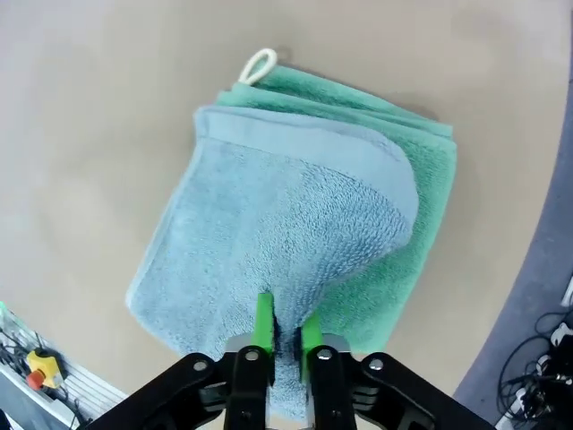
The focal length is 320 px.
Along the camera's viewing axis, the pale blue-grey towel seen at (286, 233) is 0.148 meters out.
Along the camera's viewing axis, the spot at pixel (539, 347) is 1.045 meters out.
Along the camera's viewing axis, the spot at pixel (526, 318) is 1.040 meters out.
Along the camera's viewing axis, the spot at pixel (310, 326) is 0.123 meters out.
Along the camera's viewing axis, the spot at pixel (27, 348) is 0.599 meters out.
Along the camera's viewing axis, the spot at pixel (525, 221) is 0.208 meters out.
